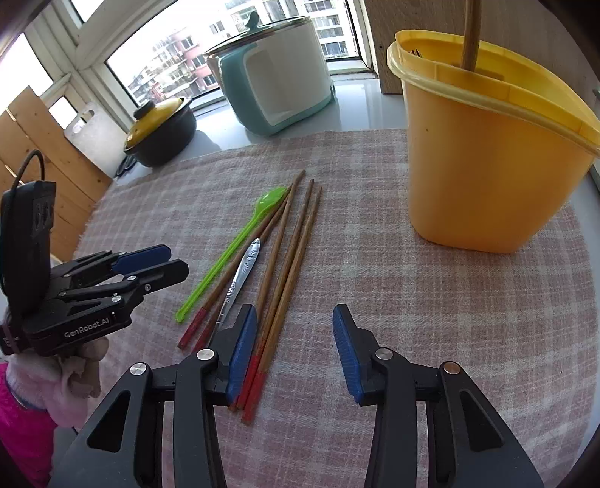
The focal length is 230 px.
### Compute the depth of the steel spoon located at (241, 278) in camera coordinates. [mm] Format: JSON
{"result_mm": 197}

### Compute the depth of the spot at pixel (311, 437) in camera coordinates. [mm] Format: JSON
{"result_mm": 122}

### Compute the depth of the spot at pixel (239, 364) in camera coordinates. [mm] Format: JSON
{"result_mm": 76}

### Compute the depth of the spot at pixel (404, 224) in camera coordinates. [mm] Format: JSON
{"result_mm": 184}

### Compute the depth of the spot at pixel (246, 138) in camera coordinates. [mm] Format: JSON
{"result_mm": 326}

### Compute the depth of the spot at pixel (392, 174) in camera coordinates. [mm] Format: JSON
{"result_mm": 214}

